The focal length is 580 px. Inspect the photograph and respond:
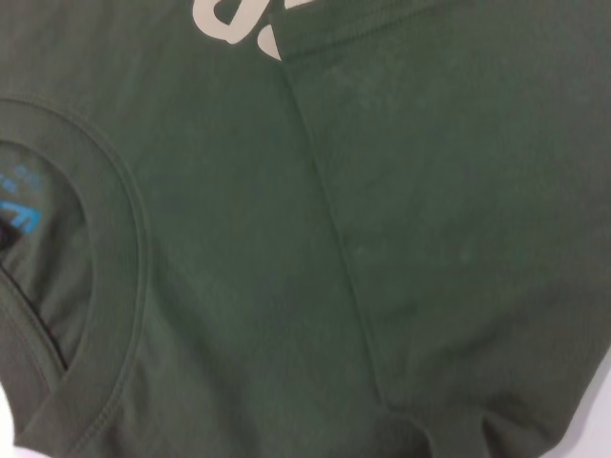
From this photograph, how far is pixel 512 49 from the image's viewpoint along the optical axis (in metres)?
0.243

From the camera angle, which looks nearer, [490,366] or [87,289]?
[490,366]

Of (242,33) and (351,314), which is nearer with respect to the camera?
(351,314)

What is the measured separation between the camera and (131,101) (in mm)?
270

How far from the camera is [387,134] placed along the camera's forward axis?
0.802 feet

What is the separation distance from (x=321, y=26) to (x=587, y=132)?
0.121 metres

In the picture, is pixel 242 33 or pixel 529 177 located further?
pixel 242 33

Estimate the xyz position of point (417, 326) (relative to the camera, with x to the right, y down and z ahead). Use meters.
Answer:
(0.042, 0.037, 0.226)

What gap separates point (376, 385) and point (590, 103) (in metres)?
0.141

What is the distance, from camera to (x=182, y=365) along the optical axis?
0.239 meters

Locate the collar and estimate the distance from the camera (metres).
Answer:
(115,287), 0.251 metres

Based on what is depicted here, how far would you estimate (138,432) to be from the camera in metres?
0.237

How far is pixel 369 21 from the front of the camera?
25.6 centimetres

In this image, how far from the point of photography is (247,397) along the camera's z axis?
0.232 metres

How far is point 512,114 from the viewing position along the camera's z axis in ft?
0.780

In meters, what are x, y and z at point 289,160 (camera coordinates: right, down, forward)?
(-0.009, -0.031, 0.250)

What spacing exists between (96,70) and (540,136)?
0.202 meters

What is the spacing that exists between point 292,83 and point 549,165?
0.370ft
